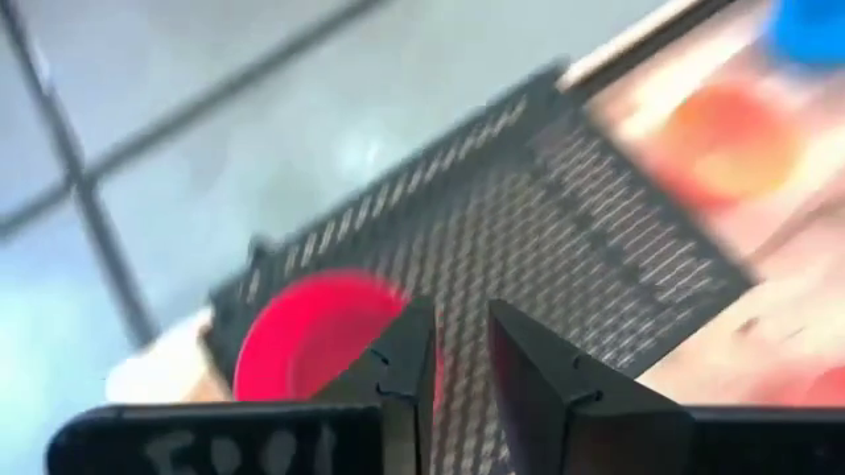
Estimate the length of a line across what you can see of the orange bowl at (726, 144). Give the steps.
Actual size ≈ 12.5 cm
Edge pixels: (680, 104), (768, 192)
Size in the image = sqrt((768 - 680)^2 + (192 - 104)^2) = 124 px
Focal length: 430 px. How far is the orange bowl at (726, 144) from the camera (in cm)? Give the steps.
Depth = focal length * actual size / size in the image = 430 * 12.5 / 124 = 43.3 cm
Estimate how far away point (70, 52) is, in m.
1.754
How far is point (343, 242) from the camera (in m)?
0.316
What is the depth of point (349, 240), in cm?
31.6
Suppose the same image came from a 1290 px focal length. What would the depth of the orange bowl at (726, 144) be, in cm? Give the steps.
Depth = focal length * actual size / size in the image = 1290 * 12.5 / 124 = 130.0 cm
